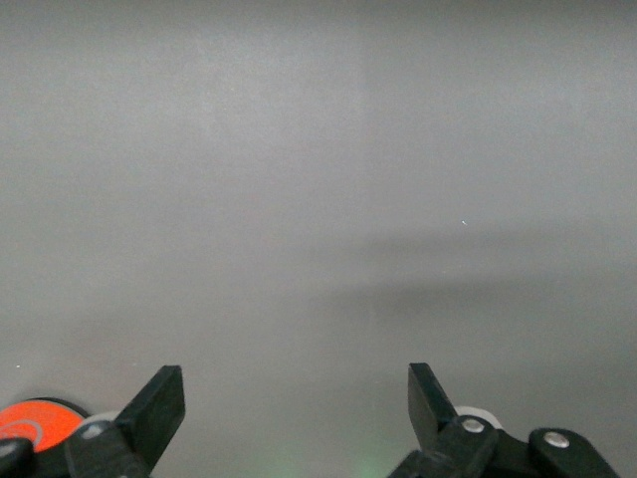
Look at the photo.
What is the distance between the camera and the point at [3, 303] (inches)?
Around 22.7 in.
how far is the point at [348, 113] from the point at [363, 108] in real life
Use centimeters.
roughly 2.1 cm
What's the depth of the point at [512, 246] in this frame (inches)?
21.9 in or so.
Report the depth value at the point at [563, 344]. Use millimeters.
Close to 593 mm.
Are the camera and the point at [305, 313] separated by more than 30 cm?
Yes.
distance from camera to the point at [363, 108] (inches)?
Somewhere near 20.1 in.
